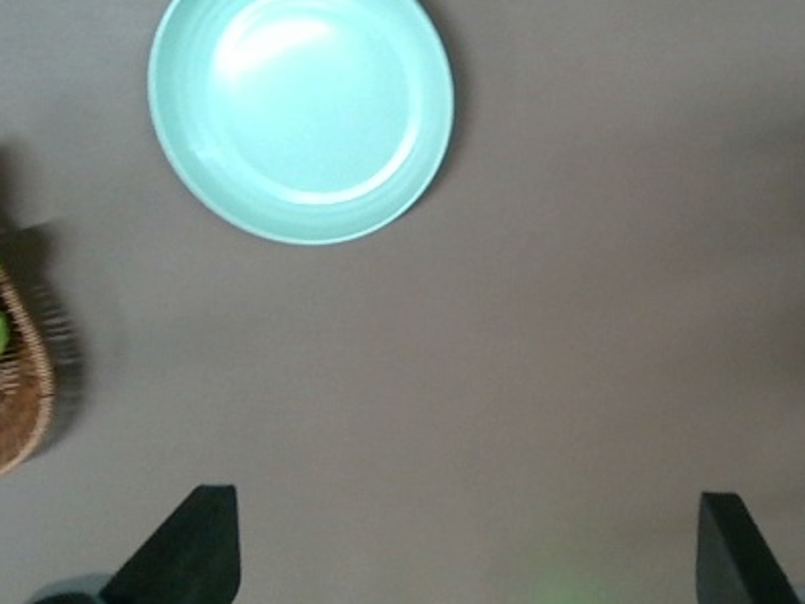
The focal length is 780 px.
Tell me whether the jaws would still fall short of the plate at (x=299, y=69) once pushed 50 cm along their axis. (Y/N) N
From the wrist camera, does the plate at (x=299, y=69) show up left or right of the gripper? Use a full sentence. Relative to the gripper, the plate at (x=299, y=69) is on the left.
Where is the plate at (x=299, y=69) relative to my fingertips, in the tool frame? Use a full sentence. In the end effector's own frame, reaching the plate at (x=299, y=69) takes a move of 13.9 cm left, 14.6 cm up and 37.8 cm forward.
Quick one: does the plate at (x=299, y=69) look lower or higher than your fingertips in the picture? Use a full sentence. In the picture, the plate at (x=299, y=69) appears higher than the fingertips.
